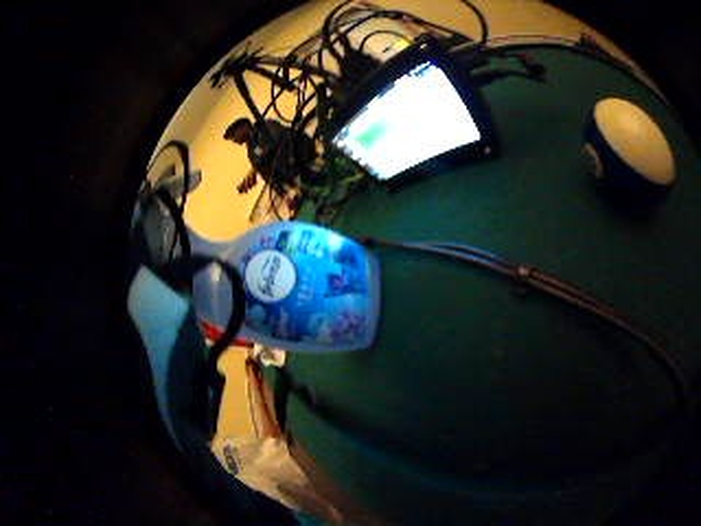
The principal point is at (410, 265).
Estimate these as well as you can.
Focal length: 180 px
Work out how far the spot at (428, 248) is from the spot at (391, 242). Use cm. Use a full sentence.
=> Going straight from the spot at (428, 248) to the spot at (391, 242) covers 4.2 centimetres.
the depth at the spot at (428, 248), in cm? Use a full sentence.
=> Relative to the camera, the spot at (428, 248) sits at a depth of 11.7 centimetres.
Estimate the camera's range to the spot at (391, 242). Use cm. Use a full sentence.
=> Looking through the camera, the spot at (391, 242) is about 14.7 centimetres away.
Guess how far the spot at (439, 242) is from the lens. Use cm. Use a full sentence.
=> Measured from the camera, the spot at (439, 242) is 11.4 centimetres away.
